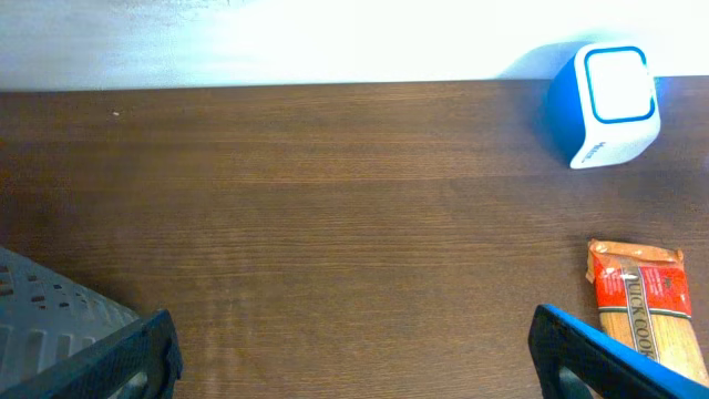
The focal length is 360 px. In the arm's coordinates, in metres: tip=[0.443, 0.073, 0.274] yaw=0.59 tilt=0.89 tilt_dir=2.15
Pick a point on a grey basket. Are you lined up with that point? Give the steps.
Grey basket: at (58, 316)
Spot straight below the gripper: (351, 356)
Error right in the picture ~ -0.180 m
Error up in the picture ~ 0.017 m
Picture right, in the arm's axes = (cos(yaw), sin(yaw)) = (cos(0.59), sin(0.59)) = (0.831, 0.556)
Picture up, in the arm's axes = (-sin(yaw), cos(yaw)) = (-0.556, 0.831)
Move = error right * picture right + error up * picture up = -0.180 * (0.831, 0.556) + 0.017 * (-0.556, 0.831) = (-0.159, -0.086) m
Goal = tip + move = (0.443, 0.073) + (-0.159, -0.086) = (0.284, -0.013) m
Length of the move = sqrt((-0.159)**2 + (-0.086)**2) = 0.181 m
Lined up (within 0.02 m)? 0.181 >= 0.02, so no
